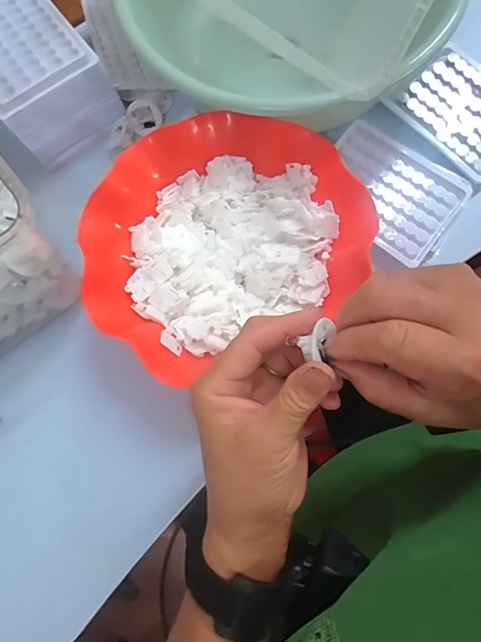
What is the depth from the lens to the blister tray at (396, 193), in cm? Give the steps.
Edge pixels: (335, 143), (450, 223)
Real span across the view ≈ 13.0 cm
Apparent span = √((450 − 335)² + (223 − 143)²) = 140 px
Focal length ≈ 410 px
Depth = focal length × real span / apparent span = 410 × 13.0 / 140 = 38.1 cm
